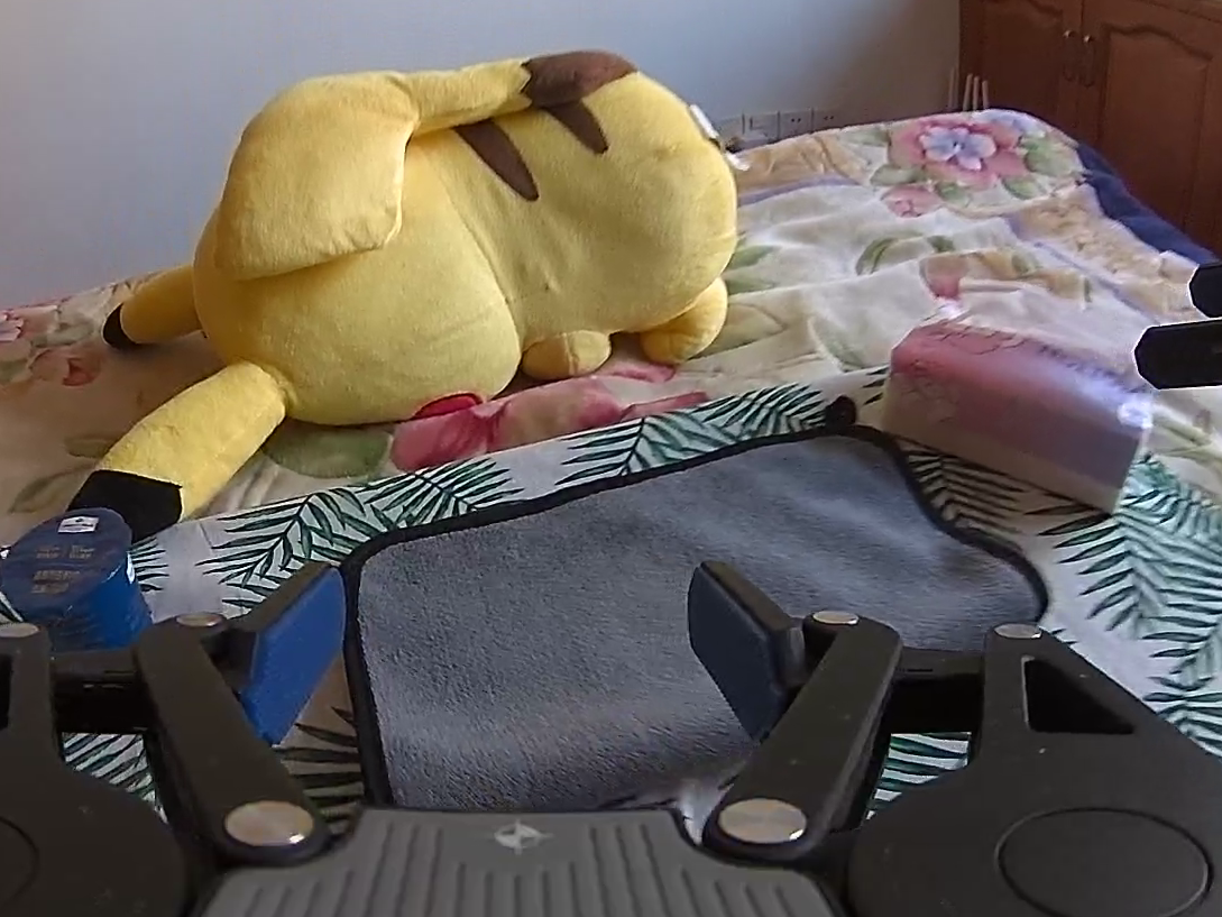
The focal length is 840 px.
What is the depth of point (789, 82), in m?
1.57
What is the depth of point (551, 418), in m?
0.52
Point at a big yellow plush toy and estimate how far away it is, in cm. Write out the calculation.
Pixel: (470, 259)
Edges: (321, 78), (426, 413)
Size in pixels = √((426 - 321)² + (413 - 78)²) = 351 px
Physical size ≈ 22.5 cm
Depth = focal length × physical size / size in pixels = 840 × 22.5 / 351 = 53.8 cm
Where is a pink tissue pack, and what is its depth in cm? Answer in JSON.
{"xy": [1020, 411], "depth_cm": 38.2}
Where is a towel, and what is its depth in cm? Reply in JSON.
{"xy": [661, 596], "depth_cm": 35.4}
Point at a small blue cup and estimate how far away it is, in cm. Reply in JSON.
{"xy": [72, 579], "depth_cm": 31.5}
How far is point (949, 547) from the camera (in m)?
0.34
